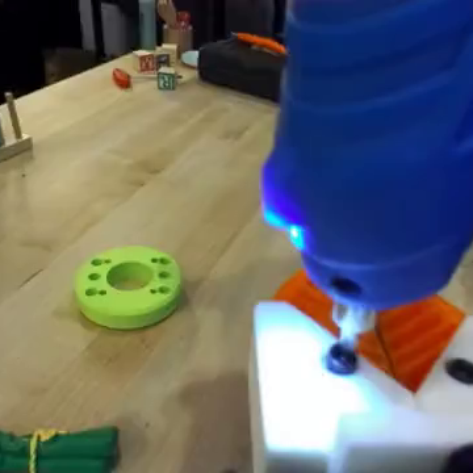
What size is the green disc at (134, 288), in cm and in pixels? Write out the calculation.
Physical span: about 8.4 cm
Edge pixels: (75, 288), (180, 288)
Span in pixels = 180 - 75 = 105 px
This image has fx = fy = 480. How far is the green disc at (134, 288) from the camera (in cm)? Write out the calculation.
Distance = focal length * physical span / span in pixels = 480 * 8.4 / 105 = 38.4 cm
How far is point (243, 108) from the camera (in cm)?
78.8
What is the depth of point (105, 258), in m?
0.415
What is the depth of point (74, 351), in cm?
35.7
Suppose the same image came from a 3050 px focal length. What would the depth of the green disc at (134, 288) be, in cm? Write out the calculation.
Distance = focal length * physical span / span in pixels = 3050 * 8.4 / 105 = 244.0 cm
